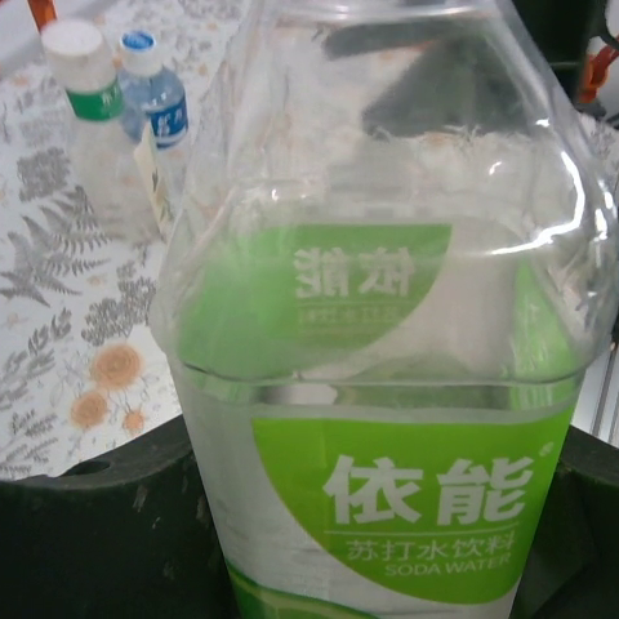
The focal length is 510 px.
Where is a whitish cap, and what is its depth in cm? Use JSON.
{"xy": [79, 54], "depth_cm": 33.3}
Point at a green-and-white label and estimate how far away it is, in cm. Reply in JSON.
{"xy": [105, 103], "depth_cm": 37.1}
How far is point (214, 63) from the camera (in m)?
0.644
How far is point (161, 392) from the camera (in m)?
0.438
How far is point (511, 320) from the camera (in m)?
0.070
